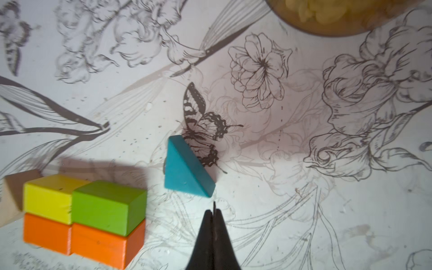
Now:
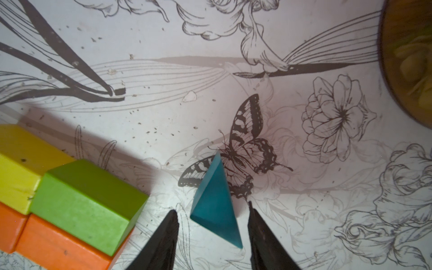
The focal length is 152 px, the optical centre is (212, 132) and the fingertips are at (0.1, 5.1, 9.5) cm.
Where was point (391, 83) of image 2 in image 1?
[288, 20]
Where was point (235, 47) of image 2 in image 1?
[164, 58]
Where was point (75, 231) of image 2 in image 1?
[99, 225]
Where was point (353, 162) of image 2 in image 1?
[291, 96]
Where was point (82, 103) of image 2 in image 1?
[87, 143]
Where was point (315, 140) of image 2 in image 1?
[250, 94]
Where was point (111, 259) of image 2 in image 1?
[127, 239]
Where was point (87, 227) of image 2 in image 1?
[105, 219]
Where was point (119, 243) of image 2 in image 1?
[128, 225]
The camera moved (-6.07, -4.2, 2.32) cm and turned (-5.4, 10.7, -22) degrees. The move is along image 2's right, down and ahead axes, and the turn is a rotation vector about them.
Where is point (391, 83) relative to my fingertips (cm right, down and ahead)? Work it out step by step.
Same point in image 1: (288, 20)
Lens distortion: small
With the camera's turn undone = (288, 20) rotated by (5.4, -10.7, 22) degrees = (296, 40)
Disparity in x = 296 - 391 = -95 px
Pixels from centre = 296 - 212 = 84 px
Depth = (focal length * move right - pixels from centre * move ahead) / disparity = (152 * (-6.07) - 84 * 2.32) / (-95) = (-922.64 - 194.88) / (-95) = -1117.52 / (-95) = 11.8 cm
Right of the camera ~ 14.0 cm
Down from the camera ~ -3.5 cm
From the fingertips = (right, down, depth) - fingertips = (14.0, -3.5, 11.8) - (0.1, 5.1, 9.5) = (13.9, -8.6, 2.3) cm
Between the fingers? no
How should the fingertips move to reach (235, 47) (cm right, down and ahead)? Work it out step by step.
Same point in image 1: (164, 58)
Lens distortion: small
With the camera's turn undone = (164, 58) rotated by (5.4, -10.7, 22) degrees = (167, 14)
Disparity in x = 167 - 235 = -68 px
Pixels from centre = 167 - 212 = -45 px
Depth = (focal length * move right - pixels from centre * move ahead) / disparity = (152 * (-6.07) - (-45) * 2.32) / (-68) = (-922.64 - (-104.4)) / (-68) = -818.24 / (-68) = 12.0 cm
Right of the camera ~ 1.8 cm
Down from the camera ~ -6.3 cm
From the fingertips = (right, down, depth) - fingertips = (1.8, -6.3, 12.0) - (0.1, 5.1, 9.5) = (1.7, -11.4, 2.5) cm
Between the fingers? no
